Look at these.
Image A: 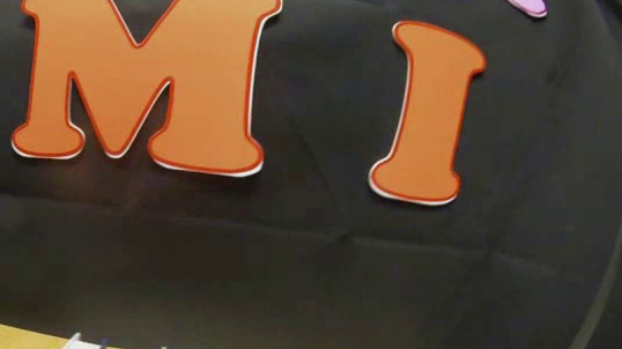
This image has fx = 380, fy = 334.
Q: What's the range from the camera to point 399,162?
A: 53.4 centimeters.
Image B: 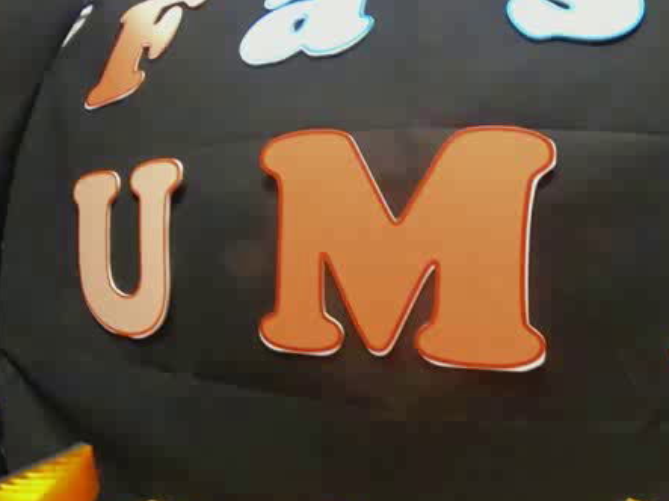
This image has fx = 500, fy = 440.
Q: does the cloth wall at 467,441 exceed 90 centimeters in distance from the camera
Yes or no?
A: No.
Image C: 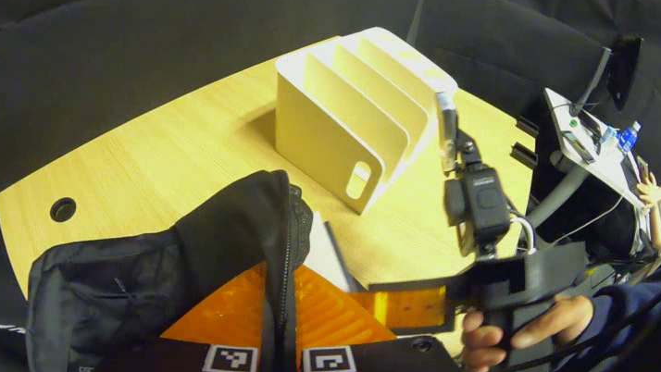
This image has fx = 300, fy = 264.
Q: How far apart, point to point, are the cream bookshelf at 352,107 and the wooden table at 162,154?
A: 37.2 centimeters.
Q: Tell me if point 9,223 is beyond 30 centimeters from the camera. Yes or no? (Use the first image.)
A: Yes.
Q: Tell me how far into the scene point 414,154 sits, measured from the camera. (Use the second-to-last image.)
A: 56.1 centimeters.
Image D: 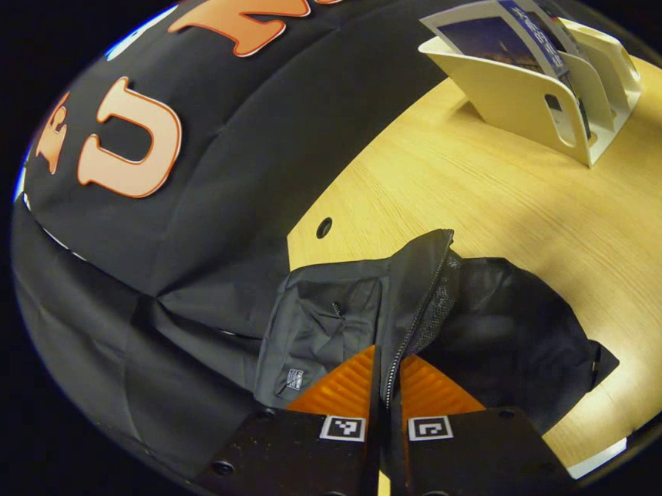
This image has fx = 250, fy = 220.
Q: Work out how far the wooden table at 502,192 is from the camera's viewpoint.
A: 26.4 centimeters.
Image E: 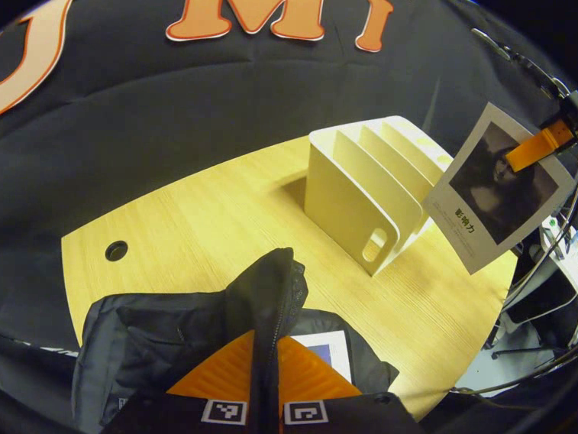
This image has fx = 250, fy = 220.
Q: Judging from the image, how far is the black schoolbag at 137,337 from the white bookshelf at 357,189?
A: 42.5 centimeters.
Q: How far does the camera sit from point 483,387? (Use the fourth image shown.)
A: 14.6 centimeters.
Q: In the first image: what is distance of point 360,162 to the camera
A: 52.3 centimeters.
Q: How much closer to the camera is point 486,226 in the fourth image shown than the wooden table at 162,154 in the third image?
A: 23.3 centimeters.
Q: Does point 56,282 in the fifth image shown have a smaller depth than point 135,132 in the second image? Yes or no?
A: Yes.
